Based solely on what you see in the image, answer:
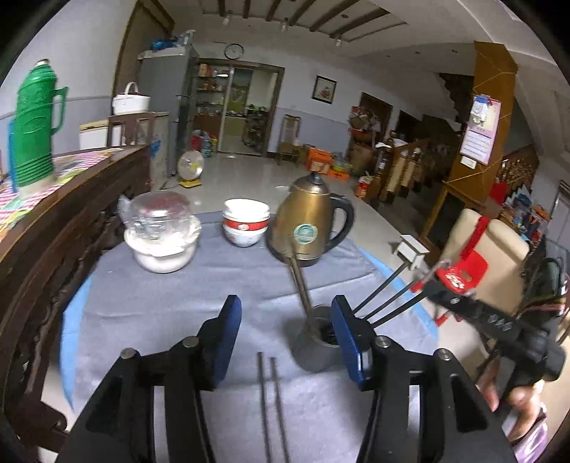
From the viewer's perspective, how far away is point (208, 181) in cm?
267.9

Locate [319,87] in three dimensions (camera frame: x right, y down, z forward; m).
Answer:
(0.748, -3.348, 3.753)

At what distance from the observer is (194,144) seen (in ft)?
11.605

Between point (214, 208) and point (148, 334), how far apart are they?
1.903 metres

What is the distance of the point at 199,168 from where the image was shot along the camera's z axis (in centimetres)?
236.9

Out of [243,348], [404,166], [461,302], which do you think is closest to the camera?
[461,302]

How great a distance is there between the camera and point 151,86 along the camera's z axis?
1.767 metres

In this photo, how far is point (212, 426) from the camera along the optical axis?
219 mm

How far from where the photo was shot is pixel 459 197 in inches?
63.55

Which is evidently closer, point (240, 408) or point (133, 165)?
point (240, 408)

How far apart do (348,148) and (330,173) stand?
1.130 m

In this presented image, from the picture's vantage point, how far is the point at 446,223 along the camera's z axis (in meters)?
1.872

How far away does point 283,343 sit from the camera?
1.223 feet

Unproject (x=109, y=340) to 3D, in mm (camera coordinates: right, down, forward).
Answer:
(-314, 172, 270)

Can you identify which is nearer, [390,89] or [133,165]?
[133,165]

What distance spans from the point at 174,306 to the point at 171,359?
1.207 ft

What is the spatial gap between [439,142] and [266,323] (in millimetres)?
3986

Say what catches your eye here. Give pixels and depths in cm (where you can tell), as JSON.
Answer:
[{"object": "round clock", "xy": [234, 51]}, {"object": "pale tiled floor", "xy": [249, 172], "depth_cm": 333.9}, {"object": "small dark metal holder cup", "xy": [314, 343], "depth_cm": 28.8}]
